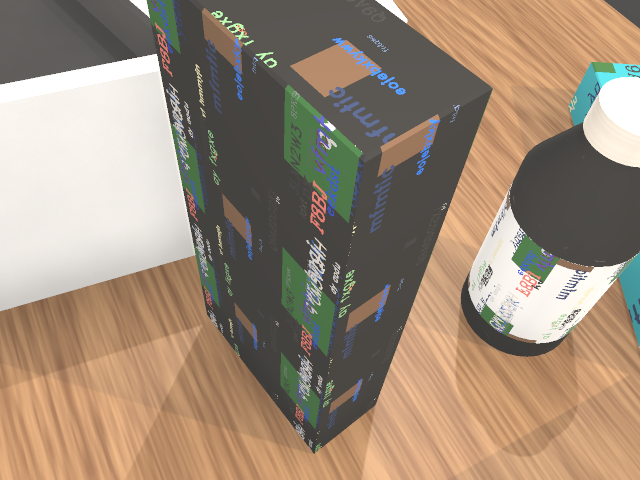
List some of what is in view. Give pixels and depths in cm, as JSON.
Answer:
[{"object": "bottle", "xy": [561, 230], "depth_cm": 22.3}]

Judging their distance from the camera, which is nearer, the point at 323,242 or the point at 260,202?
the point at 323,242

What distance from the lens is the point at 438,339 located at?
11.78 inches

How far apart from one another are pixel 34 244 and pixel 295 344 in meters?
0.136

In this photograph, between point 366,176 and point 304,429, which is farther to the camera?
point 304,429

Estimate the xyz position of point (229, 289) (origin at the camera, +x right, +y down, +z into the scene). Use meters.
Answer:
(-0.035, 0.019, 0.239)

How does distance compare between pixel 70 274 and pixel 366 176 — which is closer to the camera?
pixel 366 176

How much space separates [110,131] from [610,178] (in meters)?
0.183

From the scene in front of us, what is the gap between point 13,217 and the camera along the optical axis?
25.0 cm

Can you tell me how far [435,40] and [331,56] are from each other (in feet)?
1.095

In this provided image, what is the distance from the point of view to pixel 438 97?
0.405 ft

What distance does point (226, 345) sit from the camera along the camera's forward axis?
291 millimetres

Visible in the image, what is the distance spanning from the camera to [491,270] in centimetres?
27.0

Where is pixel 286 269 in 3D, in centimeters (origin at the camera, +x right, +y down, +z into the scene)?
(-1.0, 0.8, 17.5)

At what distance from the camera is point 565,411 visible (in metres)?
0.282

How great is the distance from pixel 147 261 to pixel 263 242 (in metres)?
0.146

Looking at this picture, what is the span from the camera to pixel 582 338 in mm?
304

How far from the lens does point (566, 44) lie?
44.2 cm
